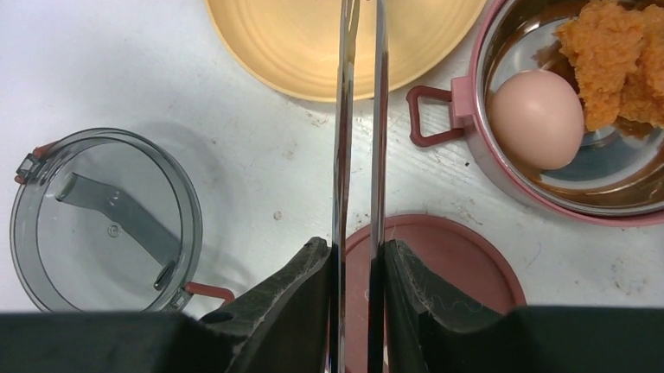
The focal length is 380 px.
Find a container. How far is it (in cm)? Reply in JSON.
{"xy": [637, 181], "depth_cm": 22.0}
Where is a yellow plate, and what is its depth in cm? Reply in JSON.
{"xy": [276, 27], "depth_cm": 27.1}
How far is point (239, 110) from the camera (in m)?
0.28
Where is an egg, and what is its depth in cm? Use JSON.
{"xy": [535, 110], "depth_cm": 20.4}
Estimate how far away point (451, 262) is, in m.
0.26
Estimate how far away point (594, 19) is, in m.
0.20
